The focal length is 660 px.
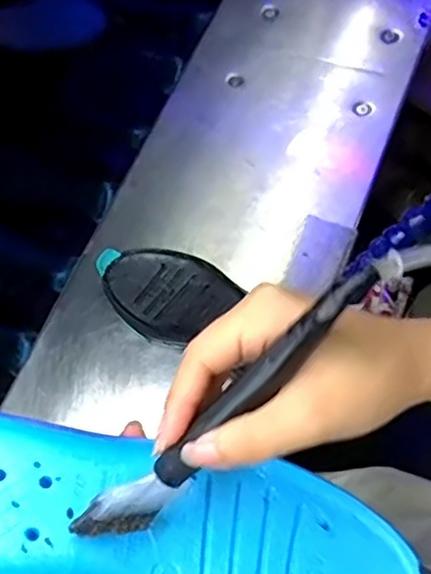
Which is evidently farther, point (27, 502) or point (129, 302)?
point (129, 302)

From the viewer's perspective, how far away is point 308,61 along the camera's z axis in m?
0.750

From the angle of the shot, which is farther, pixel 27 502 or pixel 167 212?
pixel 167 212

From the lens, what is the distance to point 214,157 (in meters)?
0.692

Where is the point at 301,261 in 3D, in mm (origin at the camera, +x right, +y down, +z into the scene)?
(80, -24, 617)

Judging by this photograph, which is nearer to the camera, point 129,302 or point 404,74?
point 129,302

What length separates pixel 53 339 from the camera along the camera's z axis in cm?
60.1

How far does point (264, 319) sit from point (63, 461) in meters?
0.133

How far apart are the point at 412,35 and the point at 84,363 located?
51.6cm

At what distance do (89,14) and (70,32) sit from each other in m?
0.027

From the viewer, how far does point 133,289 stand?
0.599 meters

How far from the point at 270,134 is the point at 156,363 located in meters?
0.280

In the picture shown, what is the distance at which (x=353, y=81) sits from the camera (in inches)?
28.60

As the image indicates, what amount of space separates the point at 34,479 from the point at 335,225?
0.409 metres

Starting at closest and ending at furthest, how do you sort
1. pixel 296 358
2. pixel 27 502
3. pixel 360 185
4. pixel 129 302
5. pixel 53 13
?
pixel 296 358 → pixel 27 502 → pixel 129 302 → pixel 360 185 → pixel 53 13

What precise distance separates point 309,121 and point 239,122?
0.244 feet

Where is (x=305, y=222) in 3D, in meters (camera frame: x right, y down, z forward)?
(0.086, -0.061, 0.638)

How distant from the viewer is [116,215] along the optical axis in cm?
66.2

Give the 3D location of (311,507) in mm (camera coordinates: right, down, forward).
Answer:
(48, 111, 330)

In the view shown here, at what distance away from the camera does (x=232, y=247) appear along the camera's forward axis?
63.1 centimetres

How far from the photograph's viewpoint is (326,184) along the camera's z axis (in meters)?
0.658

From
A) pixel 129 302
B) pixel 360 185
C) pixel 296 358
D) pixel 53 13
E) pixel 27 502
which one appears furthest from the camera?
pixel 53 13

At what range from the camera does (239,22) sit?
768 mm
